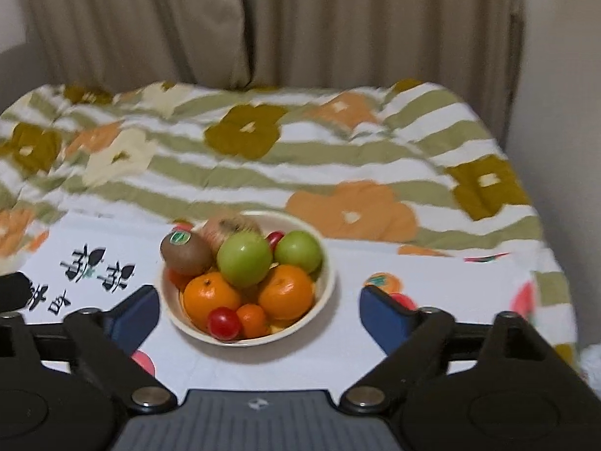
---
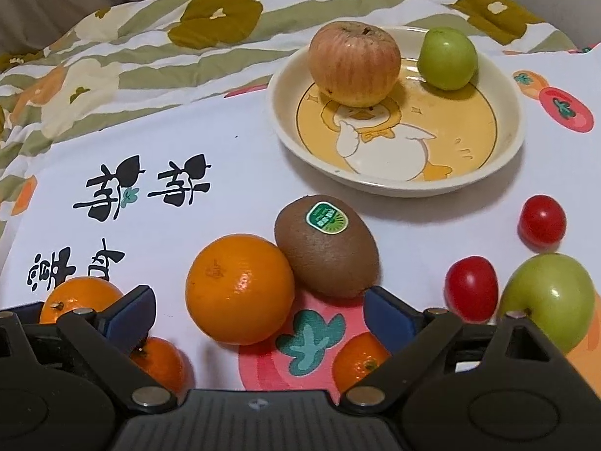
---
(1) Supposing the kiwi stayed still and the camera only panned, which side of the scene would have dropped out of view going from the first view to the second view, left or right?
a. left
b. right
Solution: b
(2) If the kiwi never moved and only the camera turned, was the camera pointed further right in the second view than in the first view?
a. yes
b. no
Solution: b
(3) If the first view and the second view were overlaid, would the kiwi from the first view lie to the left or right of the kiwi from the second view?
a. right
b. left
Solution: b
